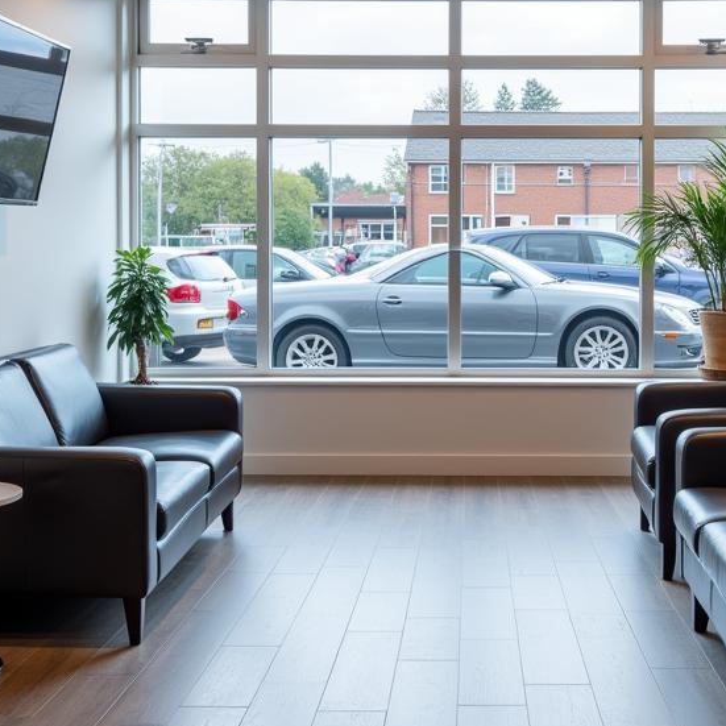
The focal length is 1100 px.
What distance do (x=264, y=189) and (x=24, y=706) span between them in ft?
11.5

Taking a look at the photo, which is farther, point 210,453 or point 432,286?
point 432,286

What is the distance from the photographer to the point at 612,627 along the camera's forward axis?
3.64m

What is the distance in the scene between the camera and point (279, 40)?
6.00 metres

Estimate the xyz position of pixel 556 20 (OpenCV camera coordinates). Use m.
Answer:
(1.06, -1.88, 5.86)

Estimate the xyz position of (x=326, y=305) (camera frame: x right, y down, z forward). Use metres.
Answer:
(-0.20, -0.32, 6.13)

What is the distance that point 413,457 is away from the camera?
19.5ft

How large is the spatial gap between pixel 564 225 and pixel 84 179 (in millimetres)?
2504

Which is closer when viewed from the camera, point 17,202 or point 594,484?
point 17,202

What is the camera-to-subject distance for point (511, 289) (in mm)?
6032

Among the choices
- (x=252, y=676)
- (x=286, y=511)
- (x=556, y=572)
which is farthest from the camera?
(x=286, y=511)

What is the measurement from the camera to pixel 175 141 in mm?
6088

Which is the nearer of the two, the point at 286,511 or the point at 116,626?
the point at 116,626

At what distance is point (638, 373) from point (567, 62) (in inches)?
69.1

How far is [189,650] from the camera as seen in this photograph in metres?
3.55

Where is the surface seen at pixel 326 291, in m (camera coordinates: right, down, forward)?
(-0.20, -0.40, 6.12)

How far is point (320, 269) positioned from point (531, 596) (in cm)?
267

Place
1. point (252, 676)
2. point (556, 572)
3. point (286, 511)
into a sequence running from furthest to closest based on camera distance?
point (286, 511) > point (556, 572) > point (252, 676)

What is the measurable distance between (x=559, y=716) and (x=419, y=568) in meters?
1.36

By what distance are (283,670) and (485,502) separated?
2.14 meters

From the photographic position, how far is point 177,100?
19.9 ft

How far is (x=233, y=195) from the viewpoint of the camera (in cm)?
611

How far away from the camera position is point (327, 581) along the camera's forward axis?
164 inches
